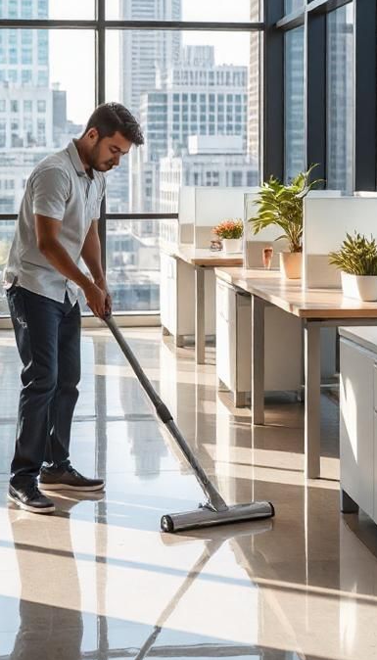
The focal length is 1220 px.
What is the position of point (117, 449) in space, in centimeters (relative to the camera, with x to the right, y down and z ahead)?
(-33, 56, 579)

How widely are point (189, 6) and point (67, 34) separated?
107 cm

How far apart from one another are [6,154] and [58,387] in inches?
216

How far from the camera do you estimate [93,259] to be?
4.92m

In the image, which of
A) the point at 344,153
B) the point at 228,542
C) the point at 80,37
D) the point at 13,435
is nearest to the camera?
the point at 228,542

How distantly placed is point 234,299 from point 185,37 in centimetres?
412

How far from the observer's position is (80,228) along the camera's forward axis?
4.73m

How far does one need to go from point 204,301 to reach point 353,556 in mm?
4169

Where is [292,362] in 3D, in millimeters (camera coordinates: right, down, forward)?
(579, 181, 6846)

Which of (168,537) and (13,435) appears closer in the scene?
(168,537)

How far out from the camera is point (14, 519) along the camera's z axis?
4.68m

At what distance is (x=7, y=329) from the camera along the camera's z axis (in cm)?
1015

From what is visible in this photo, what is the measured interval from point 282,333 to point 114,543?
2.63 meters

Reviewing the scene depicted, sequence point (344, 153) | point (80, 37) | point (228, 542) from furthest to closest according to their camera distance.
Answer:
point (80, 37)
point (344, 153)
point (228, 542)

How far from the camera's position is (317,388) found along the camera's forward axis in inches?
202

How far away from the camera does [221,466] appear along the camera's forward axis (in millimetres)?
5459

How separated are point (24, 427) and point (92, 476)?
59 centimetres

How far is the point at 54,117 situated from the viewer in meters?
10.2

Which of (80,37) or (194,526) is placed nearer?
(194,526)

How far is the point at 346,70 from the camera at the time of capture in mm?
8361

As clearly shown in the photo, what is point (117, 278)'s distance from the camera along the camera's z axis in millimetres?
10303

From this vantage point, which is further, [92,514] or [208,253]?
[208,253]

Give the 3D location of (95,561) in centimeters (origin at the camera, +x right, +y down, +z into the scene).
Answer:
(-31, 77, 417)
